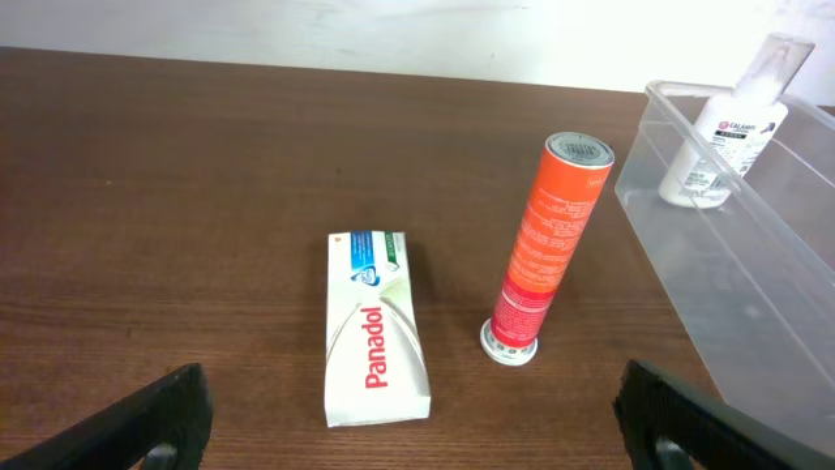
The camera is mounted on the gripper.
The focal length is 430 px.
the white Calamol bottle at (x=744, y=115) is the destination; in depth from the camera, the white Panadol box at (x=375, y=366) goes farther
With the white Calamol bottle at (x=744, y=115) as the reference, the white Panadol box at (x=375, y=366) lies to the left in the picture.
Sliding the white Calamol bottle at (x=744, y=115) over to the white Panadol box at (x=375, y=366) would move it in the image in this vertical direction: down.
